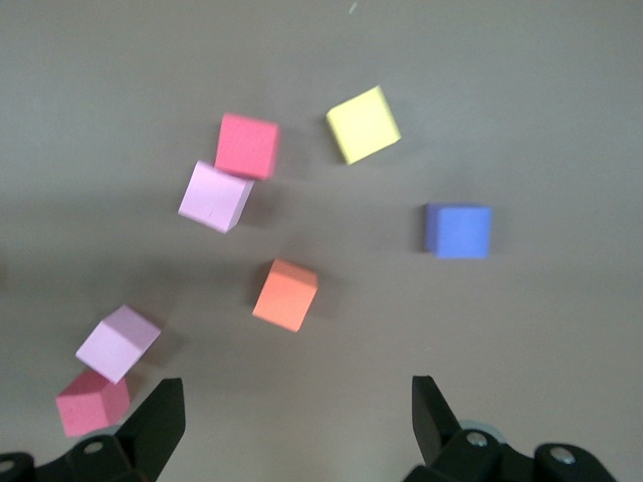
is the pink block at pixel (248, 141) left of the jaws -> Yes
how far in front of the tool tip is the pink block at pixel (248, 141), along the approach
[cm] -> About 28.3 cm
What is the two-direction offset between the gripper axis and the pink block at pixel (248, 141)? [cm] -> Left by 7.0 cm; up by 14.0 cm
